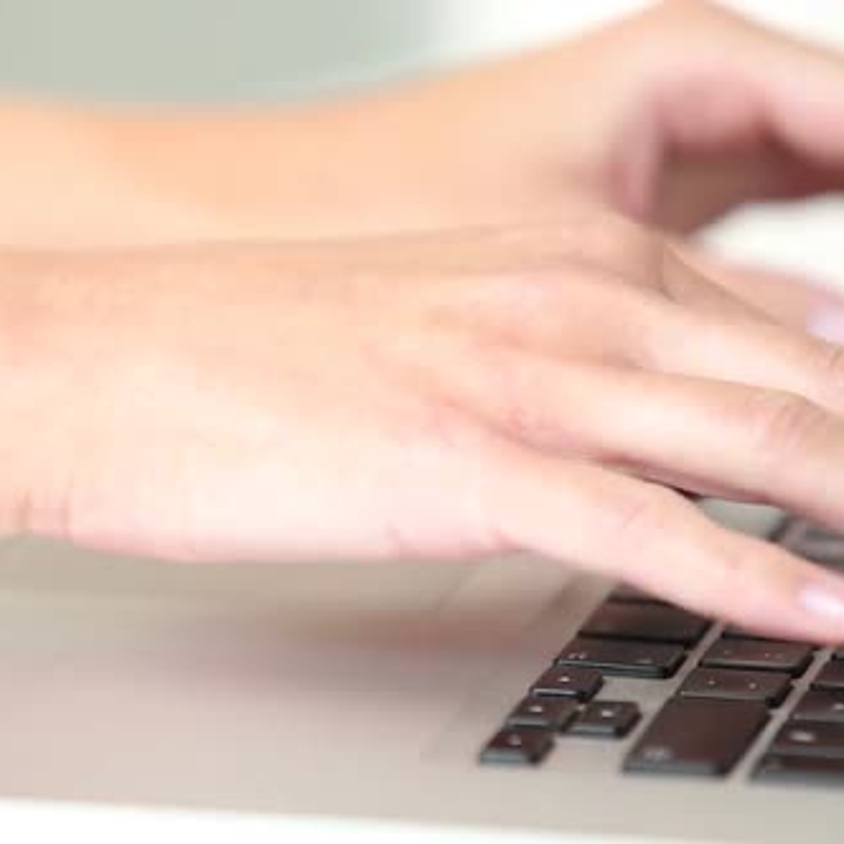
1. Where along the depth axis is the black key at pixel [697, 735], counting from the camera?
roughly 55.5 cm
